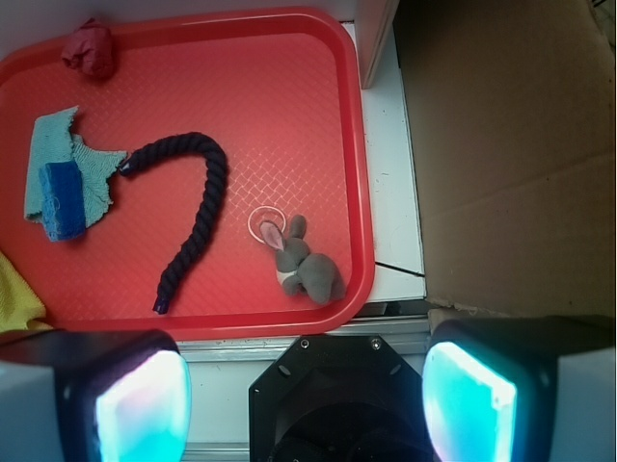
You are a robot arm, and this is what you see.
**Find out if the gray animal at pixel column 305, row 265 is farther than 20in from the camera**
Nope

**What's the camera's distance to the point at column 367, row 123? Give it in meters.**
0.30m

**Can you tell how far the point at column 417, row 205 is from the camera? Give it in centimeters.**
29cm

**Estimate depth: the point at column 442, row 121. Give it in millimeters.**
229mm

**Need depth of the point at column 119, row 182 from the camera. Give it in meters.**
0.30m

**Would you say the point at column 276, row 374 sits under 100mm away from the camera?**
Nope

